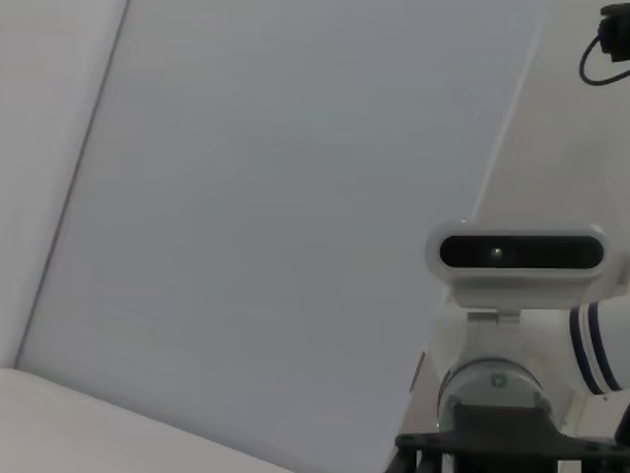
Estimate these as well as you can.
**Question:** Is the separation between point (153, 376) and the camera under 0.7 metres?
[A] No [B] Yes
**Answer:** [A]

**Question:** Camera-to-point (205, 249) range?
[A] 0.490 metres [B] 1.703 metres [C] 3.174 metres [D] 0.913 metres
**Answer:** [D]

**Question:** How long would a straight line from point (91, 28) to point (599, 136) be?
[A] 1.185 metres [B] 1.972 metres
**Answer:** [A]

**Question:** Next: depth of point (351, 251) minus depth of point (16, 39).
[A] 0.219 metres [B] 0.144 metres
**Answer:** [B]

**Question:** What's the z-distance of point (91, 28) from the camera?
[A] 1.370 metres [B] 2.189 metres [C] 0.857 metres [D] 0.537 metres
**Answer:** [C]

